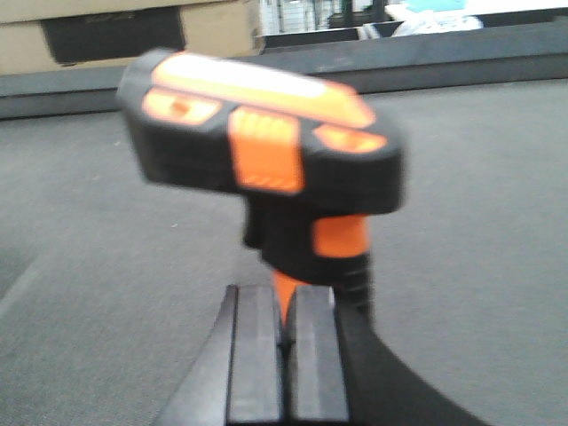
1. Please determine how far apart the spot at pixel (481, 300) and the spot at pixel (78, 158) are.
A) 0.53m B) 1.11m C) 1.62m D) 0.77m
A)
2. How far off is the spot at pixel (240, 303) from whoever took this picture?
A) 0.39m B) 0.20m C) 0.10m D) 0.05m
C)
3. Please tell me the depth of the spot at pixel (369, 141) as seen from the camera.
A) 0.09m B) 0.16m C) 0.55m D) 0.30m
B)
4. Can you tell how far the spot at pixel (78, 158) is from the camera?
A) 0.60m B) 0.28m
A)
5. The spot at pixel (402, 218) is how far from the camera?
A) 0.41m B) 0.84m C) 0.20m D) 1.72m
A)
